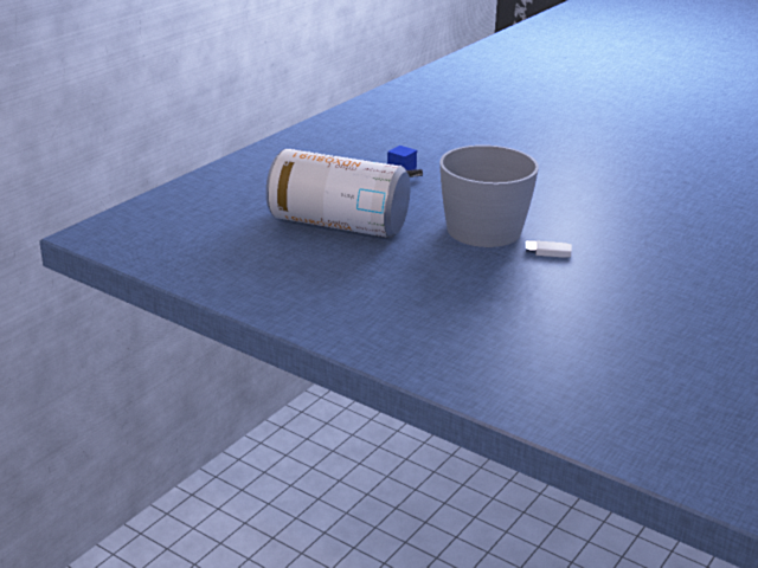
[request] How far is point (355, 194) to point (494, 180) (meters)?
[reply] 0.15 meters
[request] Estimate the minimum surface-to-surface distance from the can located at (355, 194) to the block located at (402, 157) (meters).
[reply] 0.10 meters
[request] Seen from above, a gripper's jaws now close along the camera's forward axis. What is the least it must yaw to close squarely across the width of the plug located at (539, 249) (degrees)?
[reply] 8°
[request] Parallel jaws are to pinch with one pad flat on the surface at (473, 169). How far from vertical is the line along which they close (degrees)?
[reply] 83°
